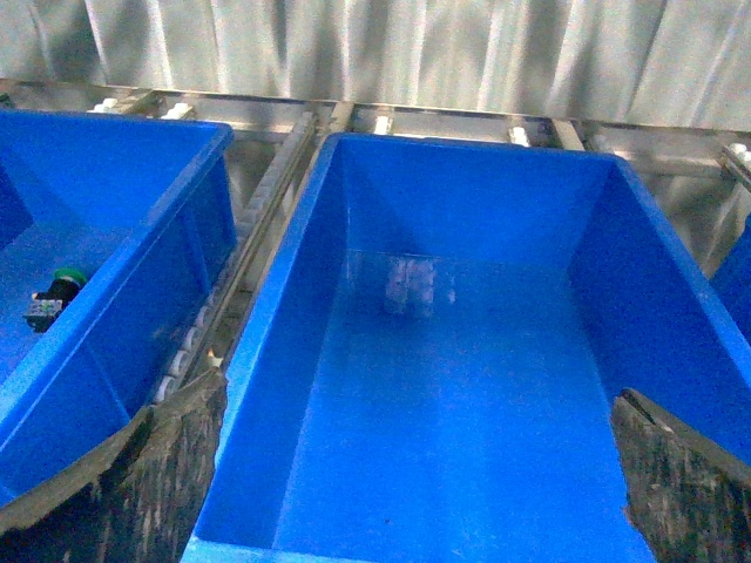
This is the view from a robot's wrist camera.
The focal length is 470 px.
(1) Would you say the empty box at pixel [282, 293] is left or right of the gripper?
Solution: Left.
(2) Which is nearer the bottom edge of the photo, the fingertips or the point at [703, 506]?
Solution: The point at [703, 506].
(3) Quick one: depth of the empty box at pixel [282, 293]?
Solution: Around 38.1 centimetres.
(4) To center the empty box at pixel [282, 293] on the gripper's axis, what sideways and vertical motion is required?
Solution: Left: 8.3 centimetres, then down: 12.5 centimetres.
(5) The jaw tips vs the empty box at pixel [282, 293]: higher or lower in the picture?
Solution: Lower.
